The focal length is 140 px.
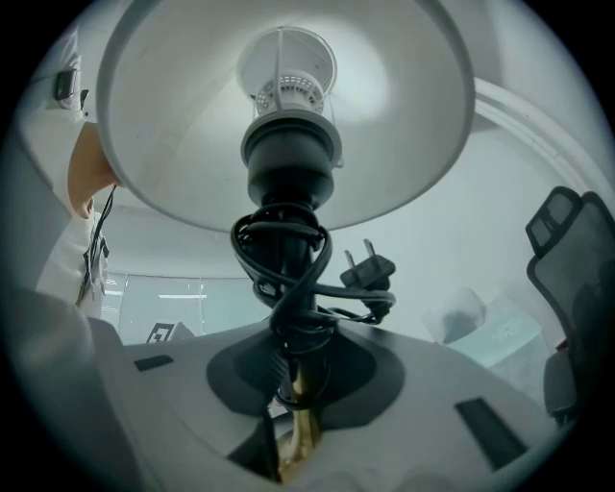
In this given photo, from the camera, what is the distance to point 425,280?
3.121 ft

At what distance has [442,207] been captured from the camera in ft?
2.857

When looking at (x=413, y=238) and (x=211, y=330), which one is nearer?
(x=413, y=238)

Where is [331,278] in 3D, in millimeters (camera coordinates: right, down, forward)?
(279, 423, 1797)

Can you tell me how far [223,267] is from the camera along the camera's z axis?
2117 millimetres

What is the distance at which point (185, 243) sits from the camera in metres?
1.926

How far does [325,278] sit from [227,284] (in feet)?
4.900

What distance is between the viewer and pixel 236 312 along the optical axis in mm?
1931

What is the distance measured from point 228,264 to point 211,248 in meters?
0.397

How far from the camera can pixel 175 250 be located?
1.788 metres

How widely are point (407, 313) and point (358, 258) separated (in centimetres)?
71.8

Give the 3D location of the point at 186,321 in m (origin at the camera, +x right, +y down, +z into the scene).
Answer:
(-1.690, 1.061, 1.515)

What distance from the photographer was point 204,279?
1864 mm

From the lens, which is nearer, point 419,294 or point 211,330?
point 419,294

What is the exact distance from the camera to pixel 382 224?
1.300 metres

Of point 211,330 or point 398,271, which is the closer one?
point 398,271

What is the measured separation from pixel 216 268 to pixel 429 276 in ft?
8.705
